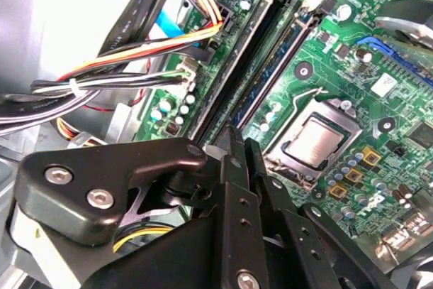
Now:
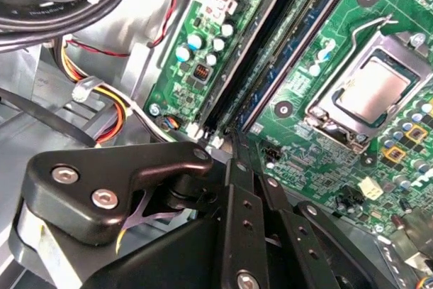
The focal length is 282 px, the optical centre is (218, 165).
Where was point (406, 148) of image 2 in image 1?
[349, 185]
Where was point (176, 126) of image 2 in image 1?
hidden
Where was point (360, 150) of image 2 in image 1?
[309, 187]
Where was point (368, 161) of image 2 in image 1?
[318, 195]
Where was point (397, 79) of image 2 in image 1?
[333, 134]
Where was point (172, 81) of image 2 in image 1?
[149, 133]
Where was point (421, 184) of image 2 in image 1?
[365, 214]
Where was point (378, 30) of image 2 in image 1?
[313, 97]
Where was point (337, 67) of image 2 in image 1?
[284, 123]
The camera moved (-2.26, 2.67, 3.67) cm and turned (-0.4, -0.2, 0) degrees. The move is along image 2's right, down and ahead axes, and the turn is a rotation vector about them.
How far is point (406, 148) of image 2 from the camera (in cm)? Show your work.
Same point in image 1: (349, 185)
Lens distortion: small
Without the rotation = (349, 185) rotated by (0.4, 0.2, 0) degrees = (350, 183)
Shift in x = 350 - 406 = -56 px
Pixels from centre = 350 - 218 = 132 px
Depth = (focal length * move right - pixels from centre * move ahead) / shift = (282 * (-2.26) - 132 * 3.67) / (-56) = (-637.32 - 484.44) / (-56) = -1121.76 / (-56) = 20.0 cm
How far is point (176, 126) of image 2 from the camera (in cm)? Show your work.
Same point in image 1: hidden, so can't triangulate
Estimated depth ~ 18.5 cm
